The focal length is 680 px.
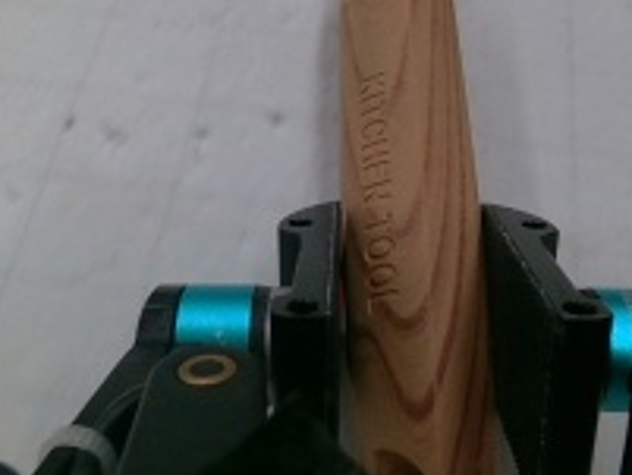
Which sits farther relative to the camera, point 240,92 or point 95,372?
point 240,92

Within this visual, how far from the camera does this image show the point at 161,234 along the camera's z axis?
121mm

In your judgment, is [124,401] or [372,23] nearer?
[124,401]

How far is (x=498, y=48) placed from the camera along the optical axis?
13.8cm

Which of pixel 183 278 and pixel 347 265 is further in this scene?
pixel 183 278

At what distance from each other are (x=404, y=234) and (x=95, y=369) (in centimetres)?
5.6

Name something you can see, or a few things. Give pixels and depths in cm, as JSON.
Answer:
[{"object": "wooden handle", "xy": [404, 168], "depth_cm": 8.9}]

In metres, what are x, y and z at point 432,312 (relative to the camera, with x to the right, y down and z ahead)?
(0.014, 0.009, 0.081)

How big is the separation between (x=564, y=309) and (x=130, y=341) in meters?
0.070

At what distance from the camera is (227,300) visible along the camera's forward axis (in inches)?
3.10

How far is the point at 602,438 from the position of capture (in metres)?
0.091

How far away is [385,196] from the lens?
8.8cm

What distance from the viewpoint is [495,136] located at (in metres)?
0.128

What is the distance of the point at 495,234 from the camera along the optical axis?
86mm

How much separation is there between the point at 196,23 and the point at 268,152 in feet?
0.117

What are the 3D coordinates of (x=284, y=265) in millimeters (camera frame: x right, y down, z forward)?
(-4, 4, 94)

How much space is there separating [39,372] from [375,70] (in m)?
0.070

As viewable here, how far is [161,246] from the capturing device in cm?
11.9
